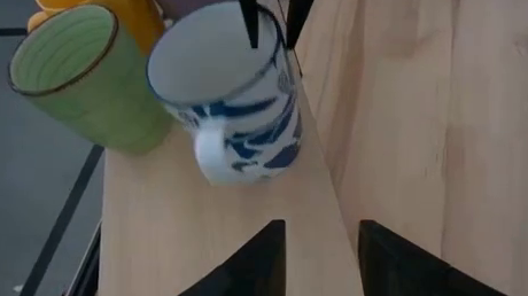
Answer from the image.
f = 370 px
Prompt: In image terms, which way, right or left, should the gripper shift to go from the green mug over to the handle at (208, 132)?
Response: Right

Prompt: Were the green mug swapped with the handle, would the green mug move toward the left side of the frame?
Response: No

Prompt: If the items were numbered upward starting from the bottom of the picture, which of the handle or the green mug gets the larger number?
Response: The green mug

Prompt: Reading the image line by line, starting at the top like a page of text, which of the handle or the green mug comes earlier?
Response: The green mug

